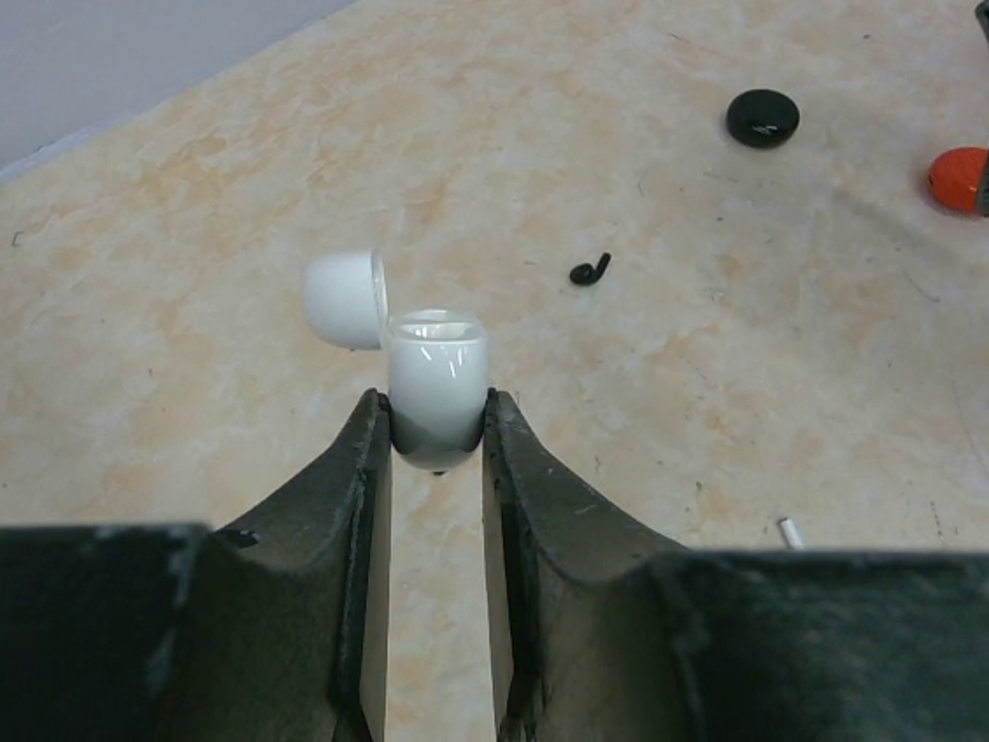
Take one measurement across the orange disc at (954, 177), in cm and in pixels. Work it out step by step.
Actual size ≈ 4.0 cm
Edges: (949, 207), (961, 148)
Size in the image = √((961 − 949)² + (207 − 148)²) = 60 px
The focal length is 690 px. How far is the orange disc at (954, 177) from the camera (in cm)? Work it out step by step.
Depth = focal length × actual size / size in the image = 690 × 4.0 / 60 = 46.0 cm
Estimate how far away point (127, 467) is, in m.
0.41
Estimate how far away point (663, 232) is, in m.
0.46
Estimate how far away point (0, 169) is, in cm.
55.7
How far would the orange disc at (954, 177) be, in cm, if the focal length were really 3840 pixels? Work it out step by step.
Depth = focal length × actual size / size in the image = 3840 × 4.0 / 60 = 256.0 cm
